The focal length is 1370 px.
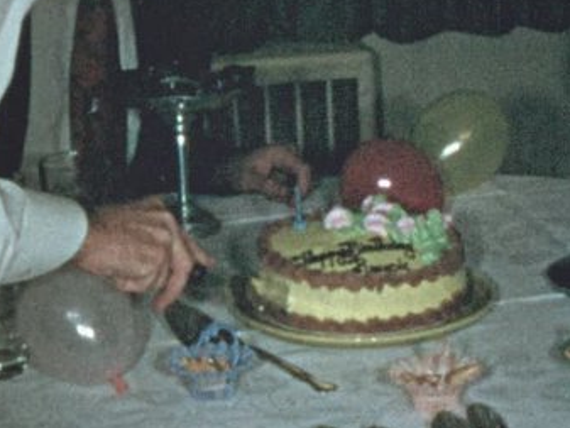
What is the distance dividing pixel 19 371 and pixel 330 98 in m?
2.31

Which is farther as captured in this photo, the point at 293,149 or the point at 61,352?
the point at 293,149

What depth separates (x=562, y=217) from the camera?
8.51ft

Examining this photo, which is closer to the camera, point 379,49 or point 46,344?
point 46,344

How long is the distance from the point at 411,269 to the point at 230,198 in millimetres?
836

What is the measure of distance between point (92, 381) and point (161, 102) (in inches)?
30.9

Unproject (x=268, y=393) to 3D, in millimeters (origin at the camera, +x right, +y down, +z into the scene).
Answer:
(-23, 242, 1852)

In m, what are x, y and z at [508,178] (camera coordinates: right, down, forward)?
(0.47, -0.08, 2.91)

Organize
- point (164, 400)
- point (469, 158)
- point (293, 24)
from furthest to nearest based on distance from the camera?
point (293, 24) > point (469, 158) > point (164, 400)

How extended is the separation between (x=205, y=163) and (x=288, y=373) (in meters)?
1.11

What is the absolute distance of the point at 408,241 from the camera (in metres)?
2.18

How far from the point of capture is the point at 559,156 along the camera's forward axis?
5201 mm

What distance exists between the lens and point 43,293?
186 centimetres

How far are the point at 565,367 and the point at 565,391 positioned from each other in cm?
8

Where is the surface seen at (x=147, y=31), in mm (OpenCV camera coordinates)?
(-408, -545, 4088)

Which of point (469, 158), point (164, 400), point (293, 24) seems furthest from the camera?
point (293, 24)

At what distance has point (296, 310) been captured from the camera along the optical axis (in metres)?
2.10

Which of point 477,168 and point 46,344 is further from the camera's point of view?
point 477,168

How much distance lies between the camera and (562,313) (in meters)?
2.08

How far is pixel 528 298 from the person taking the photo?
7.08 feet

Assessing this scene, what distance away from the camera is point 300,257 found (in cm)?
217

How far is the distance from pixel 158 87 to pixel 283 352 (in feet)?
2.44

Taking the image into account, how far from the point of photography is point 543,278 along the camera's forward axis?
2247mm
